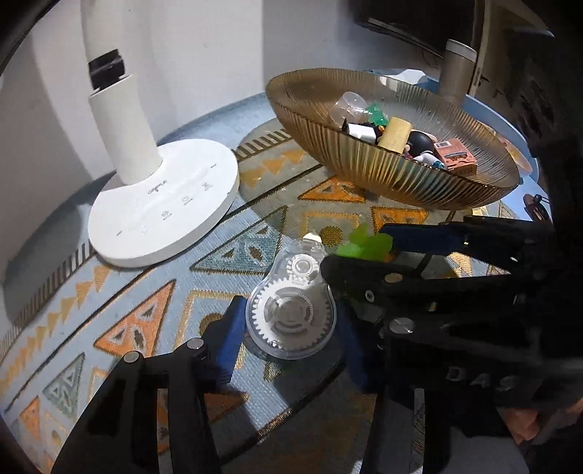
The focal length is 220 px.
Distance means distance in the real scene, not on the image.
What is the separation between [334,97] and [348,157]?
19.7cm

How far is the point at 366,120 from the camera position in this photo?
0.753ft

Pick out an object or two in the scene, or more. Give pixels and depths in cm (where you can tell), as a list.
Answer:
- cardboard tube (456, 69)
- clear plastic correction-tape case (292, 310)
- bowl (364, 164): 11.7 cm

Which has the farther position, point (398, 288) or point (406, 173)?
point (406, 173)

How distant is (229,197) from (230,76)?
207 millimetres

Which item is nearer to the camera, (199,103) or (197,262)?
(197,262)

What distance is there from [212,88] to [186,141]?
96 millimetres

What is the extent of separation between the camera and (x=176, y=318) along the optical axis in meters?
0.121

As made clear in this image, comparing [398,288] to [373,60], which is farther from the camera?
[373,60]

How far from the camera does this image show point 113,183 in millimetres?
175

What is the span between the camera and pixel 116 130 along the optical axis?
0.419 ft

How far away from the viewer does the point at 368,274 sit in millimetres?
91

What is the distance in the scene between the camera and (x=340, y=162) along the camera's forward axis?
5.28 inches

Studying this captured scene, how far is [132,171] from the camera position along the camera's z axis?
0.541 ft

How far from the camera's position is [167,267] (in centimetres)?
14.2

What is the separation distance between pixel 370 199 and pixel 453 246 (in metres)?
0.088

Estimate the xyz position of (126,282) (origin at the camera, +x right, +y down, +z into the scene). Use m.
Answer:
(-0.121, 0.029, 0.134)

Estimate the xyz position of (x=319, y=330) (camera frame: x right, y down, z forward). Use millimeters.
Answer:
(17, 47, 113)
